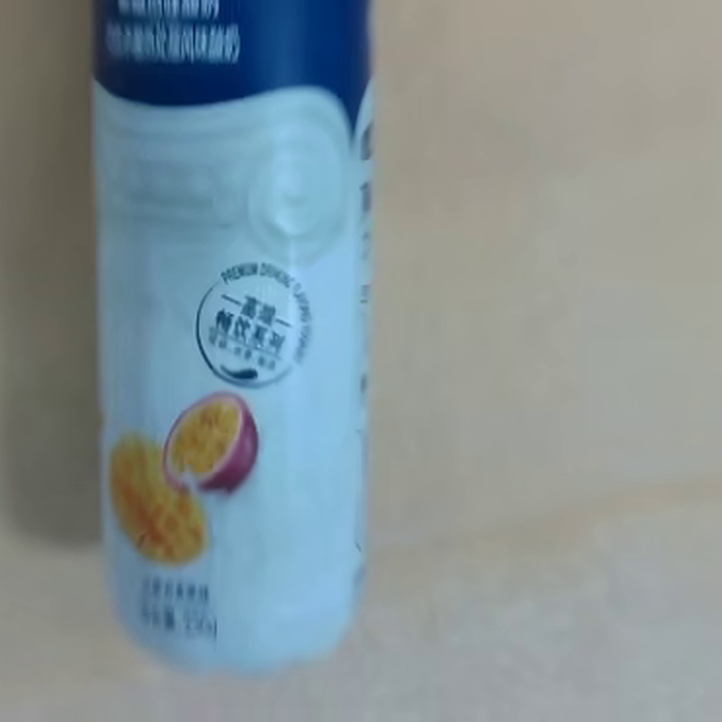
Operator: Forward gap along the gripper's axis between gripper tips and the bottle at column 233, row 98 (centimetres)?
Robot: Roughly 7.4 cm
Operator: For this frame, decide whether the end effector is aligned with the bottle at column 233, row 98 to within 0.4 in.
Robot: No
